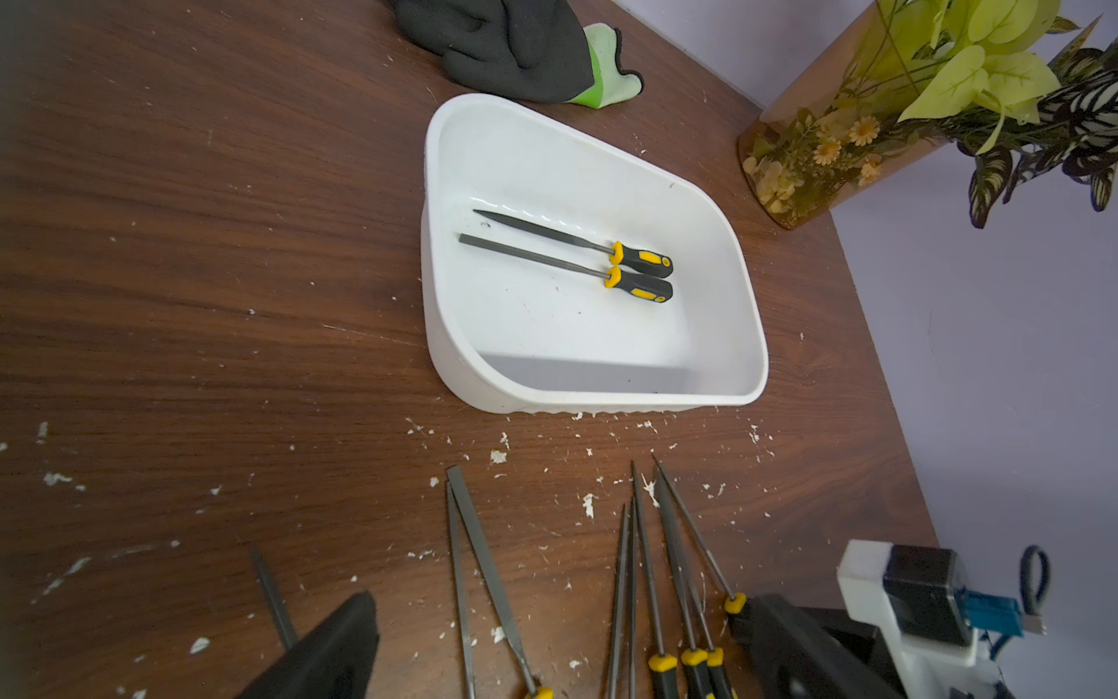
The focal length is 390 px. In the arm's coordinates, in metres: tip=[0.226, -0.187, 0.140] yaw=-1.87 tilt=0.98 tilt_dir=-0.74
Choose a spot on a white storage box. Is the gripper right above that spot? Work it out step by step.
White storage box: pixel (537, 341)
Going straight down, the gripper lands at: (421, 575)
Gap right in the picture ≈ 0.058 m
Gap up in the picture ≈ 0.132 m
Picture right, in the arm's axes = (cos(yaw), sin(yaw)) = (cos(-1.87), sin(-1.87)) = (-0.295, -0.956)
Picture up, in the arm's axes = (-sin(yaw), cos(yaw)) = (0.956, -0.295)
Move = gap right · picture right + gap up · picture up = 0.058 · (-0.295, -0.956) + 0.132 · (0.956, -0.295) = (0.109, -0.094) m
Goal = tip + move = (0.226, -0.187) + (0.109, -0.094) = (0.335, -0.281) m
Distance to move = √(0.109² + (-0.094)²) = 0.144 m
Lined up (within 0.02 m)? 0.144 ≥ 0.02, so no
